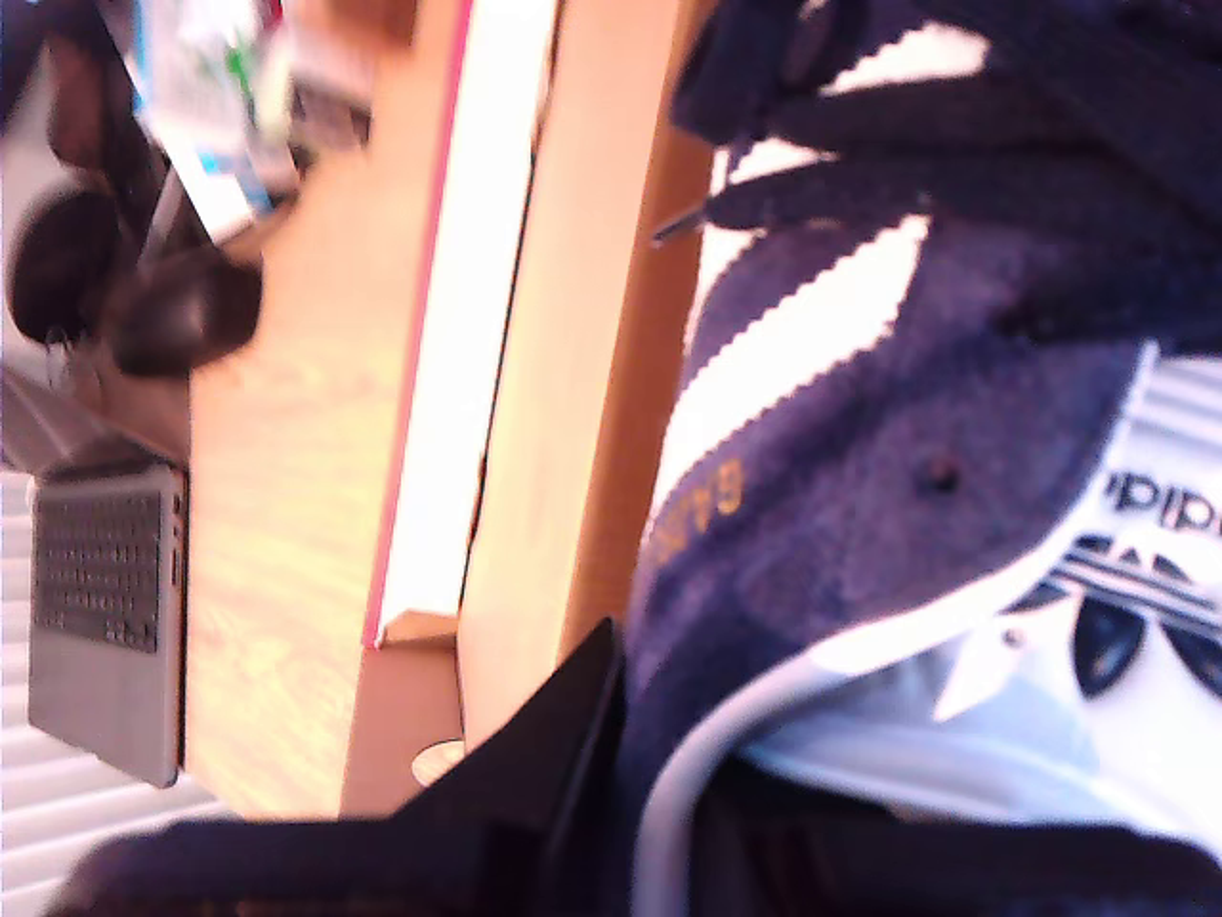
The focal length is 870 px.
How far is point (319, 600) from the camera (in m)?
0.514
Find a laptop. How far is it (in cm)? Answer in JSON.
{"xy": [105, 595], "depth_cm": 70.5}
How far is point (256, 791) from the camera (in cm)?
54.9
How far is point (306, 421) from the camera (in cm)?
53.9
